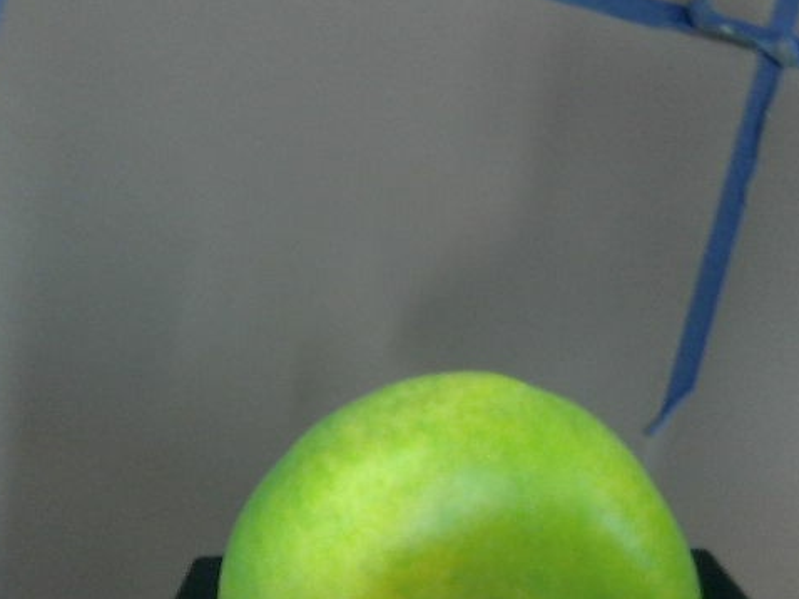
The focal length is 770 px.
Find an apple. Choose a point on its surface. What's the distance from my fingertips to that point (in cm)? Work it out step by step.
Where the fingertips would meet: pixel (447, 575), depth ≈ 16.0 cm
Apple: pixel (458, 537), depth ≈ 12.1 cm
Ahead = object depth - fingertip depth = 12.1 - 16.0 = -3.9 cm
Right of the fingertips ≈ -0.1 cm
Down from the fingertips ≈ -2.0 cm
Distance = √(ahead² + right² + down²) = √((-3.9)² + (-0.1)² + (-2.0)²) = 4.4 cm
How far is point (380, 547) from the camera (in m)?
0.121
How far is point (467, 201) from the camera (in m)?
0.248
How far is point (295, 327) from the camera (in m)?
0.244
